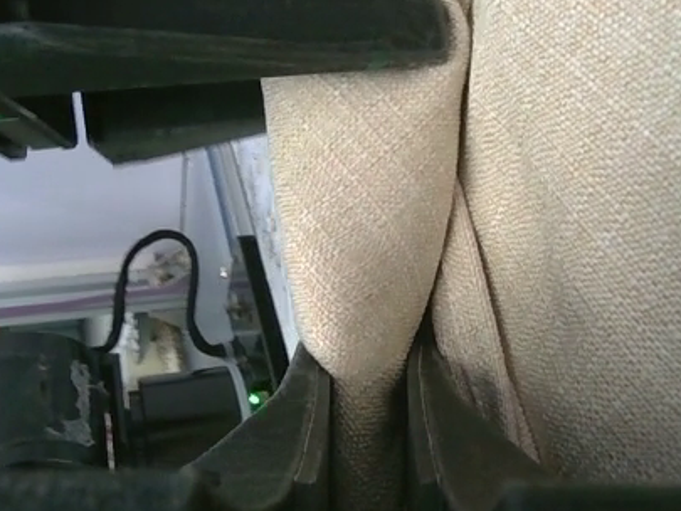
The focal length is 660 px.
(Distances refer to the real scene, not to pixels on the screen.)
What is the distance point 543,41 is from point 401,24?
0.087 feet

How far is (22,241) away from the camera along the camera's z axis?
614mm

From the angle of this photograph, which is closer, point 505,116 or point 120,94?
point 505,116

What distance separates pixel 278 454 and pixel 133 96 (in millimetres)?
99

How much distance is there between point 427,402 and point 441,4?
2.94 inches

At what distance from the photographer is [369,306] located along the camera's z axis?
0.397ft

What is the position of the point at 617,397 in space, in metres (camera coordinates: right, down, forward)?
(0.044, 0.023, 0.101)

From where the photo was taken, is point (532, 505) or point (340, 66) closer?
point (532, 505)

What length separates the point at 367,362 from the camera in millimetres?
119

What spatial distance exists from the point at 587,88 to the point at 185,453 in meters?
0.25

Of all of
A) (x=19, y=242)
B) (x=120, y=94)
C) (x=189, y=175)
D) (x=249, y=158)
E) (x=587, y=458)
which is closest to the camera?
(x=587, y=458)

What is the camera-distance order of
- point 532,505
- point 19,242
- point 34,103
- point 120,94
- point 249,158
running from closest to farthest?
point 532,505 → point 34,103 → point 120,94 → point 249,158 → point 19,242

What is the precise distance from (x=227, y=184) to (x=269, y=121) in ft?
0.93

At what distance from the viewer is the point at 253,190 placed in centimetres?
34.2

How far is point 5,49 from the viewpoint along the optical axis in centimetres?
10.2

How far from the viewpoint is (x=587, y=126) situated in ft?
0.34

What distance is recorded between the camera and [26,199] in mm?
578

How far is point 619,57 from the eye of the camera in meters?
0.10

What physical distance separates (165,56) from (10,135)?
0.175 feet

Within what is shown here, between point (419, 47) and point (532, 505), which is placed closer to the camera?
point (532, 505)

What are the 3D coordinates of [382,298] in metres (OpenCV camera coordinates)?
(0.008, 0.008, 0.123)

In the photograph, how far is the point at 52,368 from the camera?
28.2 centimetres

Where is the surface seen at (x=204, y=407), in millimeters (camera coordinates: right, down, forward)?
(-62, 70, 307)
